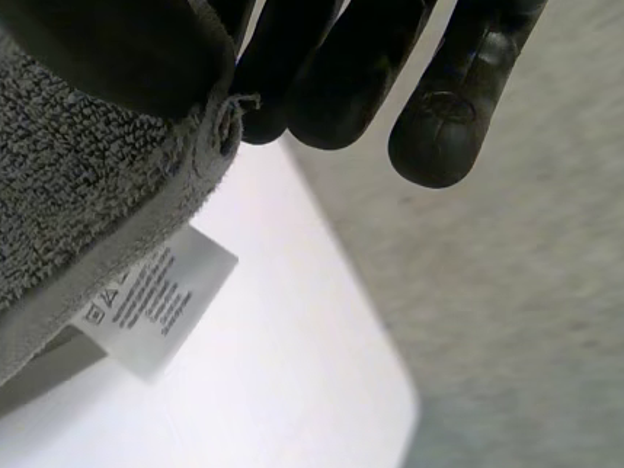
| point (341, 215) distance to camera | 74.4 cm. |
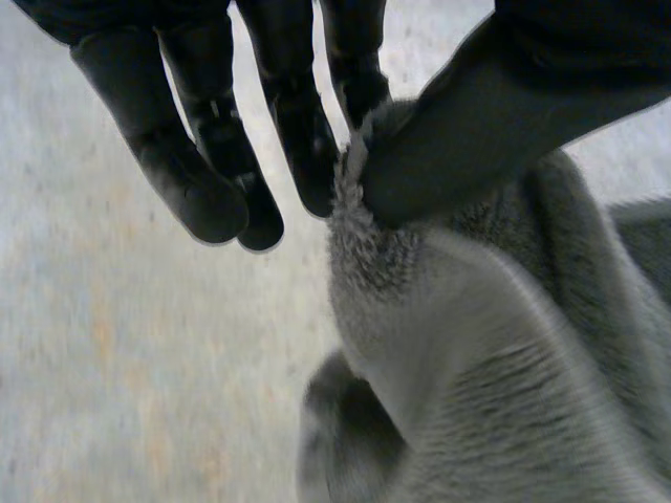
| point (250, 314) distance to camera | 52.5 cm. |
